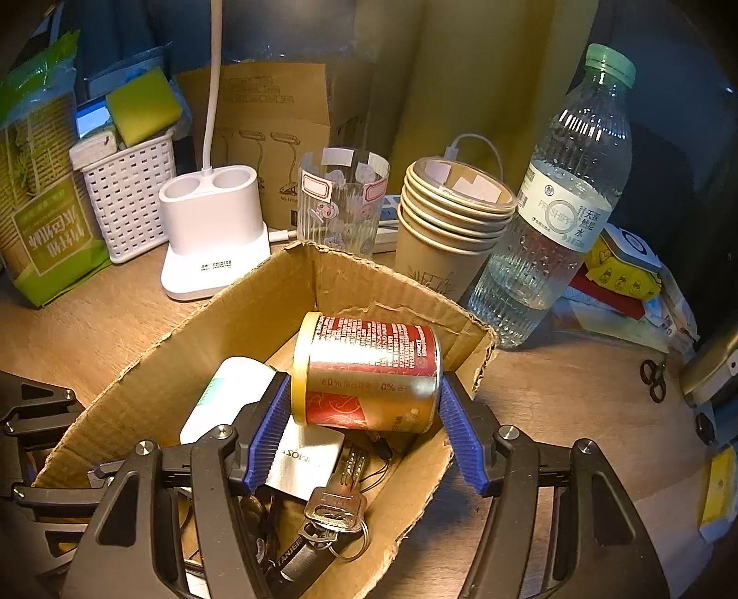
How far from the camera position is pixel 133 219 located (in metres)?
0.196

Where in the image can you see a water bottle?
(562, 208)

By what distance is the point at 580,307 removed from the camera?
0.857ft

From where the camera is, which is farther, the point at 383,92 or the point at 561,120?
the point at 383,92

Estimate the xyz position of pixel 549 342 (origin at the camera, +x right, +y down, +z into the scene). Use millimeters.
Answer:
(173, 40, 224)

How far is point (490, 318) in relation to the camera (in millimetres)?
206

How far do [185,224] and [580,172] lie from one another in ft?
0.918

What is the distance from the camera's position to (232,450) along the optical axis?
6.7cm

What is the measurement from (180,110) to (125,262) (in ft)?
0.532

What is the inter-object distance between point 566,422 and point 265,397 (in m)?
0.220

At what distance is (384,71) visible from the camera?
0.236m

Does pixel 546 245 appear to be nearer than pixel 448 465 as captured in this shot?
No

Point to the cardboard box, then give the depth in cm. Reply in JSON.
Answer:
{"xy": [258, 304], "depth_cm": 15.5}

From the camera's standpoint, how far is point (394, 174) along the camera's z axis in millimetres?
329

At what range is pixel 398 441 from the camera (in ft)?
0.490

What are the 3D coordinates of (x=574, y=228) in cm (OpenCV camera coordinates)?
(11.9, -4.1, 12.5)

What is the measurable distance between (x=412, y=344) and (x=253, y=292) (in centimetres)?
9.1

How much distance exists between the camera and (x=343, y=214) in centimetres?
16.7

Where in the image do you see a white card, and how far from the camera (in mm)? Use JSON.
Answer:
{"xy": [304, 461], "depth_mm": 119}

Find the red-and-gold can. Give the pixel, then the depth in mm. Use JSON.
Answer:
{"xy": [366, 371], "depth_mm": 105}
